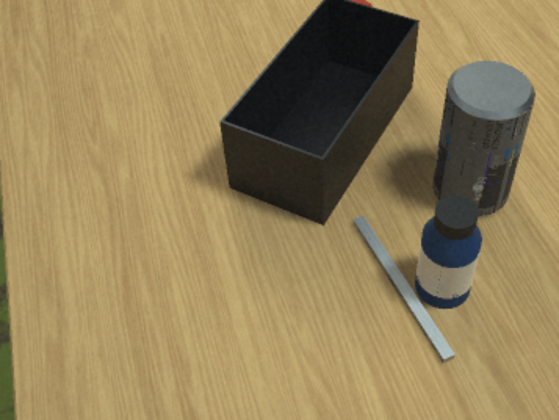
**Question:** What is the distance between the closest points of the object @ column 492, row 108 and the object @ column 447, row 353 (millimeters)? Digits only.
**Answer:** 66

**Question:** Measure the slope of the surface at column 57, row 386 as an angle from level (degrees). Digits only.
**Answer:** 0

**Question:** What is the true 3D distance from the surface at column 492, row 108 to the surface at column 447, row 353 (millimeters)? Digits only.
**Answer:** 182

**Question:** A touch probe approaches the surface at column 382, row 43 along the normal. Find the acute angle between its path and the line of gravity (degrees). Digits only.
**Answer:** 90

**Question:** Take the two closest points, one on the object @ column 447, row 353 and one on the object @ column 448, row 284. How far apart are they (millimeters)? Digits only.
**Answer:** 4

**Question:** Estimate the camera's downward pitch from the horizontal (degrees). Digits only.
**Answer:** 51

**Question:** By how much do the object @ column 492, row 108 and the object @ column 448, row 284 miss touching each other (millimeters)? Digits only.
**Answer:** 50

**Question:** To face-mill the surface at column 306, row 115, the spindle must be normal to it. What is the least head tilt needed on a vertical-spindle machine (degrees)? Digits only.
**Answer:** 0

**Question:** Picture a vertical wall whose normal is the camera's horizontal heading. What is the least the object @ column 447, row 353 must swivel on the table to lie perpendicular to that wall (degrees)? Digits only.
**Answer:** 20

